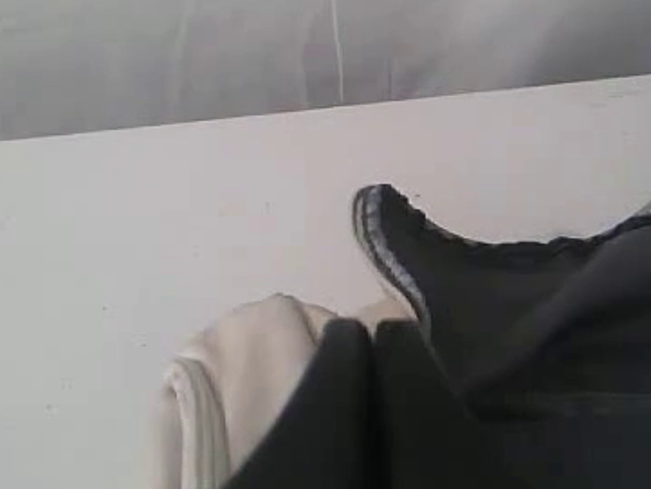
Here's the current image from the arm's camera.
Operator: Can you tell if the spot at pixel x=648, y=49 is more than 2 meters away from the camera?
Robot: nope
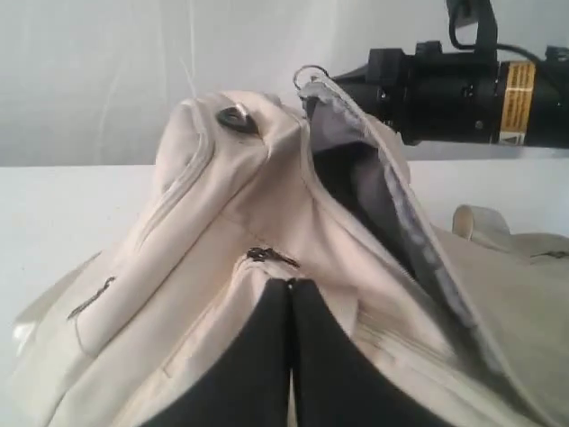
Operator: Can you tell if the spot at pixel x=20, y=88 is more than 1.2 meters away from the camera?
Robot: nope
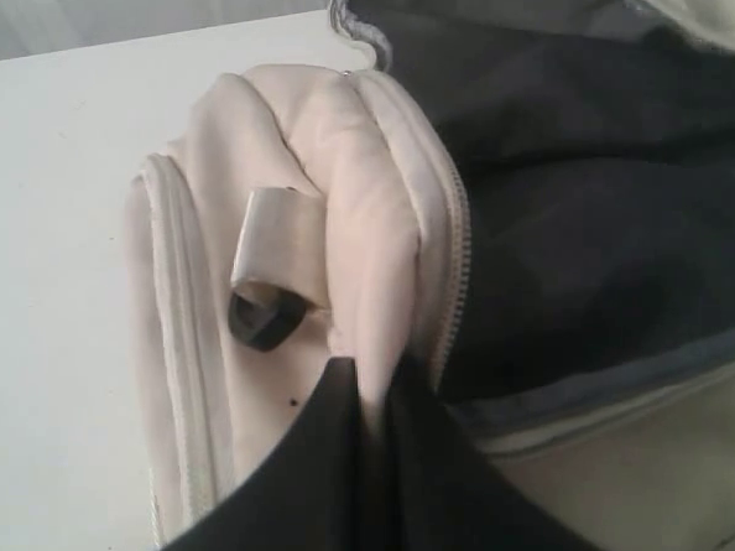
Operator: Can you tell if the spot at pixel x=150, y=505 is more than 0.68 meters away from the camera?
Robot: nope
